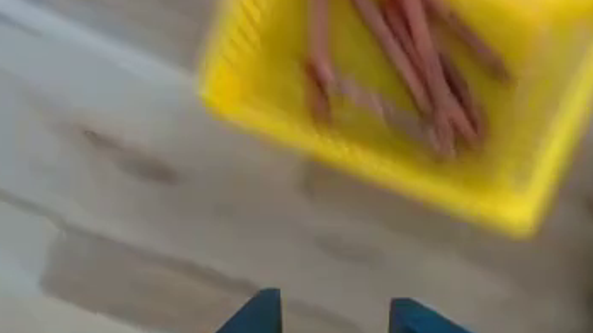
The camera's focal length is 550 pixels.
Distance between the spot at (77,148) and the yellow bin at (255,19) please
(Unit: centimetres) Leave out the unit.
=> 10.9
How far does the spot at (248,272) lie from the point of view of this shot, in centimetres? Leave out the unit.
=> 28.7
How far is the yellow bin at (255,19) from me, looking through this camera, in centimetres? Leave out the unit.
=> 24.7
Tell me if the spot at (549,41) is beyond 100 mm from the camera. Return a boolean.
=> True
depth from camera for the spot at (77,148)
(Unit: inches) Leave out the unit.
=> 10.7
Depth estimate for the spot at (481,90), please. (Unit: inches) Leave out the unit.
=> 11.1
